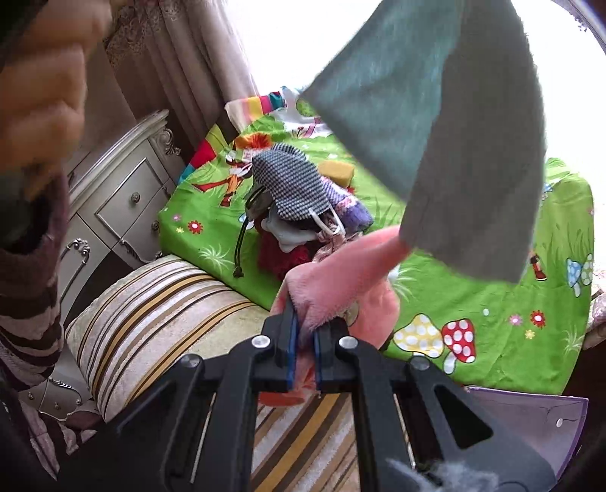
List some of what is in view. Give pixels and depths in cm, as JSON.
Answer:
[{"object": "yellow sponge block", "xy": [337, 172], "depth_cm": 41.0}, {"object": "fluffy pink plush cloth", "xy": [341, 280], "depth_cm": 10.9}, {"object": "striped bench cushion", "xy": [159, 314], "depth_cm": 23.4}, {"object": "black-and-white houndstooth cloth", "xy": [295, 186], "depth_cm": 27.5}, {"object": "ornate silver bedside cabinet", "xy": [125, 204], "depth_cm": 47.3}, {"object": "green cartoon-print sheet", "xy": [474, 310], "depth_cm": 23.5}]

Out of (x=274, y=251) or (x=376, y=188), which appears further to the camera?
(x=376, y=188)

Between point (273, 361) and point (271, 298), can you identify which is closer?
point (273, 361)

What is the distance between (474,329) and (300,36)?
0.812 m

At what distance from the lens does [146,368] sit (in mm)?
174

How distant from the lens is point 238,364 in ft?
0.213

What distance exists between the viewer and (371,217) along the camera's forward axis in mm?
368

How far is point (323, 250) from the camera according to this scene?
305 mm

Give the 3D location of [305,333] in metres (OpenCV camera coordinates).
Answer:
(0.000, 0.041, 0.091)

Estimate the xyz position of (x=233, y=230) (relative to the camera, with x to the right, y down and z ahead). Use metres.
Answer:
(-0.131, -0.009, 0.401)

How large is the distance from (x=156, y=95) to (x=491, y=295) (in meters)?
0.925

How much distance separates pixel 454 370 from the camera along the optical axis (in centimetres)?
19.7

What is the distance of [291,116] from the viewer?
0.650m

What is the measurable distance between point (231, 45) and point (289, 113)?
0.285 meters

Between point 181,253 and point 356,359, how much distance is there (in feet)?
1.292

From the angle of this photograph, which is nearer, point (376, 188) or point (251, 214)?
point (251, 214)

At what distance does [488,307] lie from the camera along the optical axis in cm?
23.1

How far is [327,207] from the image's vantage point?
0.947 ft
